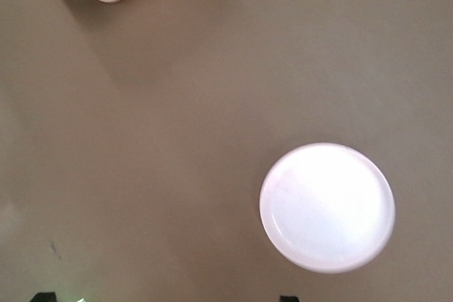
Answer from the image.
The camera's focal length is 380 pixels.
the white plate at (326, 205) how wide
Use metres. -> 0.184 metres
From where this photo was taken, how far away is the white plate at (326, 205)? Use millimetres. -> 554 millimetres
